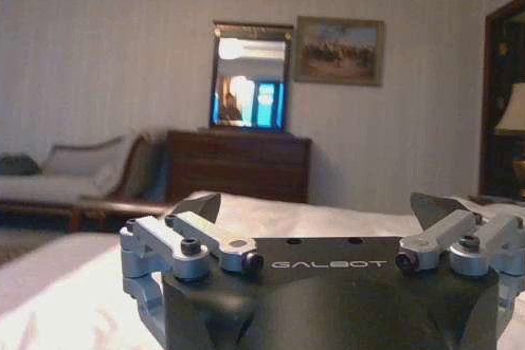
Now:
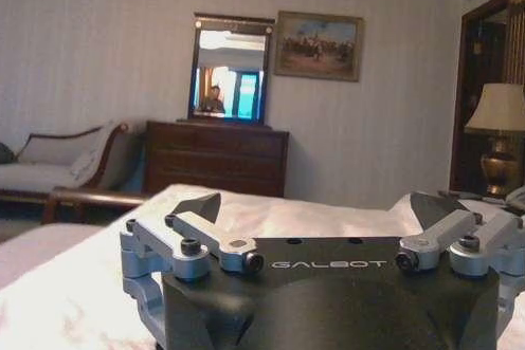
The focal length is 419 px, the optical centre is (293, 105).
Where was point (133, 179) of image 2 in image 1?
[156, 187]
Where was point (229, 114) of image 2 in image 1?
[248, 123]
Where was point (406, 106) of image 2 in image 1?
[431, 110]
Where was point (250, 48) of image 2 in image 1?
[270, 56]
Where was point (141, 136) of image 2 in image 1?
[162, 146]
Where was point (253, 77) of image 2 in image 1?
[271, 86]
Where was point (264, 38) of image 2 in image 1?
[283, 45]
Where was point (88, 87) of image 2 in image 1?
[110, 98]
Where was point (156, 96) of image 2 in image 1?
[176, 106]
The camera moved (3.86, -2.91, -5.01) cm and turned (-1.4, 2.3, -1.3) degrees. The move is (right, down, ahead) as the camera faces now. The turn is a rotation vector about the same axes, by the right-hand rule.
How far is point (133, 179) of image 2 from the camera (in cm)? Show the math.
In image 1: (156, 187)
Lens distortion: small
Without the rotation = (156, 187) rotated by (1.4, -2.3, 1.3) degrees = (136, 174)
Parallax in y = 174 - 179 = -5 px, too small to triangulate
Depth by eye ~ 358.2 cm
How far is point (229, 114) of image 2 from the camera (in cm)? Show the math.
In image 1: (248, 123)
Lens distortion: small
Without the rotation = (248, 123) rotated by (1.4, -2.3, 1.3) degrees = (231, 112)
Parallax in x = 231 - 229 = 2 px, too small to triangulate
Depth by eye ~ 376.5 cm
